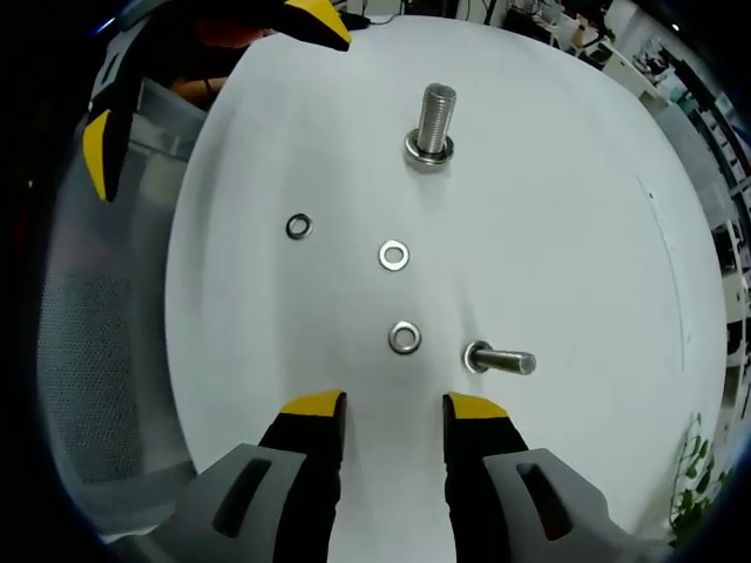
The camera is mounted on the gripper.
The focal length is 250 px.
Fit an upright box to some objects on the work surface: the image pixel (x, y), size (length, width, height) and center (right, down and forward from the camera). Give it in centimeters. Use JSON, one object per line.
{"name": "metal bolt", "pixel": [479, 355], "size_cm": [1.8, 1.3, 6.0], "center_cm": [5.8, 3.8, 10.9]}
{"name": "metal bolt", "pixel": [430, 144], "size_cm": [3.3, 2.5, 6.5], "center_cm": [3.6, -9.6, 13.9]}

